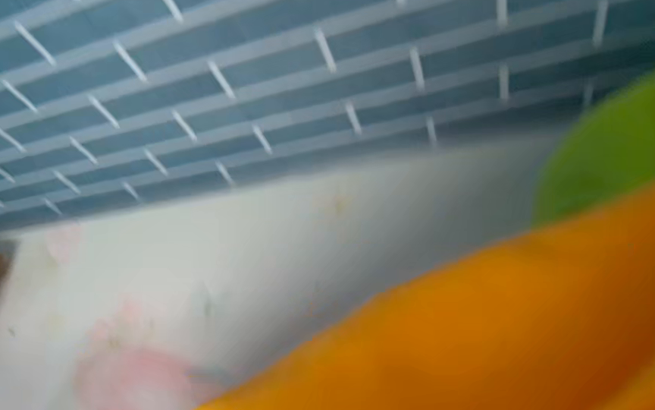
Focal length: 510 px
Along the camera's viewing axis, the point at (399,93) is 45.0 centimeters out.
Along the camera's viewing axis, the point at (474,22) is 38.9 centimeters out.
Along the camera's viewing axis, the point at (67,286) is 54.9 centimeters out.
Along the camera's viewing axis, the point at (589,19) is 38.0 centimeters out.
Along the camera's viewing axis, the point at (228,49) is 41.7 centimeters out.
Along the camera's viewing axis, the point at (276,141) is 50.6 centimeters out.
